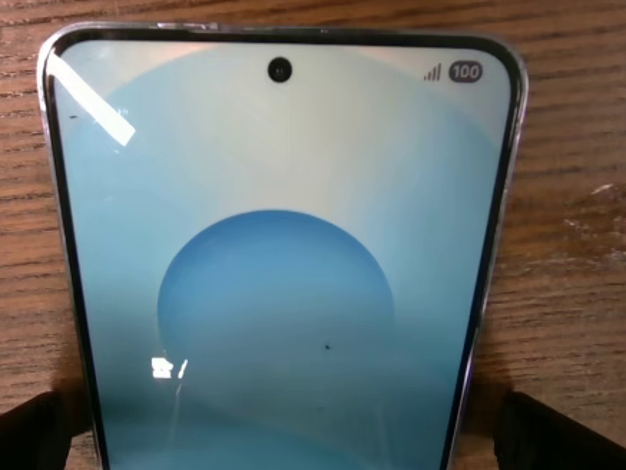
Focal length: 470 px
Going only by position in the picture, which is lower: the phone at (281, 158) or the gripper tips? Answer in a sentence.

In the picture, the gripper tips appear lower than the phone at (281, 158).

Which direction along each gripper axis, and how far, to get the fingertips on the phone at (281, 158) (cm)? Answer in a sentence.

The end effector reaches the phone with its fingertips after moving 0 centimetres left, 5 centimetres up and 0 centimetres forward.

